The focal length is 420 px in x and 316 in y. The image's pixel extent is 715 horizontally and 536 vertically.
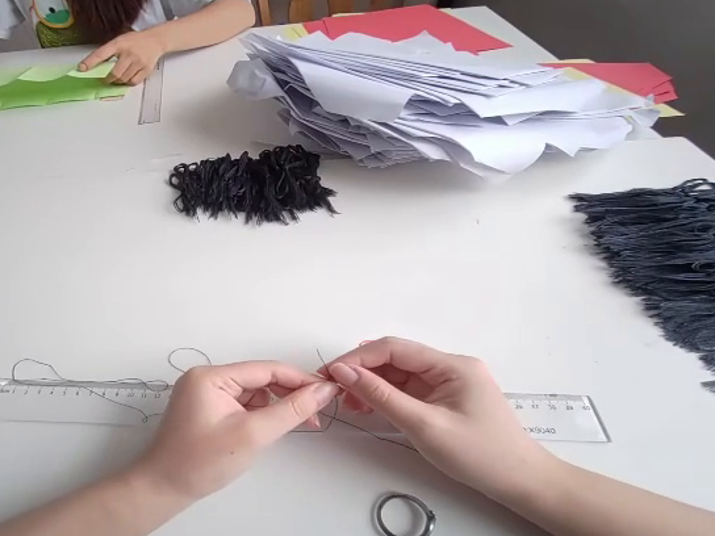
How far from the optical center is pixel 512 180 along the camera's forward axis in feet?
1.541

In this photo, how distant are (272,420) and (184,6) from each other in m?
0.992

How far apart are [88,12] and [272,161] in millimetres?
704

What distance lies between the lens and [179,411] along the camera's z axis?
8.19 inches

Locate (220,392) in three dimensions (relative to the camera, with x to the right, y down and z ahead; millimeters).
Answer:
(-77, 91, 217)

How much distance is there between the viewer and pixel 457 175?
46.8 cm

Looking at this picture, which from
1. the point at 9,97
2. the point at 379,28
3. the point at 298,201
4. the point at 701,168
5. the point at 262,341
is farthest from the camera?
the point at 379,28

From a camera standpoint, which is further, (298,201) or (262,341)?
(298,201)

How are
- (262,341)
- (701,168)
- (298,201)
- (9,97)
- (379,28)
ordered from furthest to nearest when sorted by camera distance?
(379,28), (9,97), (701,168), (298,201), (262,341)

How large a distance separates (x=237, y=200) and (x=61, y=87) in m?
0.550

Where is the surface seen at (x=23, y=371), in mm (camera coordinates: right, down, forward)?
(-260, 109, 270)

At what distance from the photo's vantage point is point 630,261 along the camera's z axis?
0.398 metres

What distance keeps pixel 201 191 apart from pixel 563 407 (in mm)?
384

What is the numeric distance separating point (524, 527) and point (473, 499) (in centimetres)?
2.7

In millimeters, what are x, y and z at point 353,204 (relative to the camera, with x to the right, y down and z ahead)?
(-10, -85, 431)

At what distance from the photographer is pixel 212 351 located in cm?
30.2

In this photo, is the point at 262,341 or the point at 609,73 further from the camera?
the point at 609,73

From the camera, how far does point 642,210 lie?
0.431 meters

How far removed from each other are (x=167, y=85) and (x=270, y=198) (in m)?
0.455

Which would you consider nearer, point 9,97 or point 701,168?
point 701,168

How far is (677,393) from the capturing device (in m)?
0.330

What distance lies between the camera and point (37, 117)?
56.0 centimetres

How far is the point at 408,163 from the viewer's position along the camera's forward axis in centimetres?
47.5
